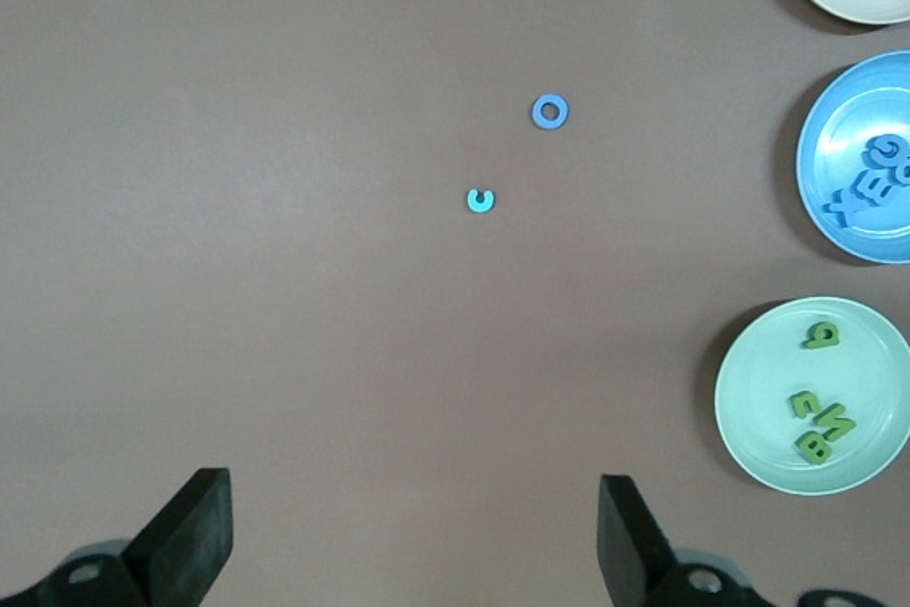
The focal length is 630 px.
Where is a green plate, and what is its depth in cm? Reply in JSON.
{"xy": [817, 354], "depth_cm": 61.8}
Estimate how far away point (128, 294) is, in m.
0.636
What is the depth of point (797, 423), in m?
0.625
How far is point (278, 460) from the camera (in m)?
0.648
